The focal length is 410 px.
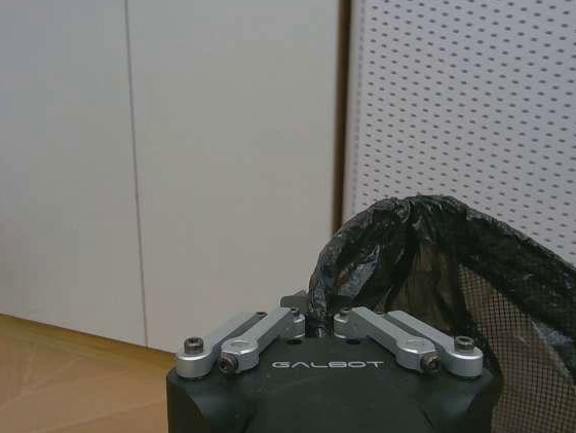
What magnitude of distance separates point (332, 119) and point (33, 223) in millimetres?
695

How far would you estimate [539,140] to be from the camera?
54.2 cm

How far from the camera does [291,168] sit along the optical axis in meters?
0.666

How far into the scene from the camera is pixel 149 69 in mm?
717

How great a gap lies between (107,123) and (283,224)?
396 millimetres

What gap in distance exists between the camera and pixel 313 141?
645 millimetres

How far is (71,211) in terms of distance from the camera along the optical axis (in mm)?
840

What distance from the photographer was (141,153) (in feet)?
2.480

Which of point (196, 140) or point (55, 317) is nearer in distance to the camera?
point (196, 140)

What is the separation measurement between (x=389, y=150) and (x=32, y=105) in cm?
71.9

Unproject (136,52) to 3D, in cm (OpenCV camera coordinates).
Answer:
(-27.2, -29.3, 71.9)

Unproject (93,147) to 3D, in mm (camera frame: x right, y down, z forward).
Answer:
(-379, -135, 790)

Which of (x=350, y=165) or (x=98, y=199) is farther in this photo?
(x=98, y=199)

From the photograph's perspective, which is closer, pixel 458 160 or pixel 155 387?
pixel 458 160

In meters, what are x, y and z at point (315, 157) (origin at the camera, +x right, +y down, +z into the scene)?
(0.045, -0.095, 0.649)

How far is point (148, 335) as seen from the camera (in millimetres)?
841

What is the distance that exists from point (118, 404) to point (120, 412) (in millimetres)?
26

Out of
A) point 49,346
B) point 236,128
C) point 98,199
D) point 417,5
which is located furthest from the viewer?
point 49,346

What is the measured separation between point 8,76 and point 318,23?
659 mm

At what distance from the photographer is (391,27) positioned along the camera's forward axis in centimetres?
58.0

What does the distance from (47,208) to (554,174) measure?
36.79 inches

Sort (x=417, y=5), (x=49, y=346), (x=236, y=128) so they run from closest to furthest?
(x=417, y=5) → (x=236, y=128) → (x=49, y=346)

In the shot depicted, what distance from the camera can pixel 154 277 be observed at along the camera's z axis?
80.3cm
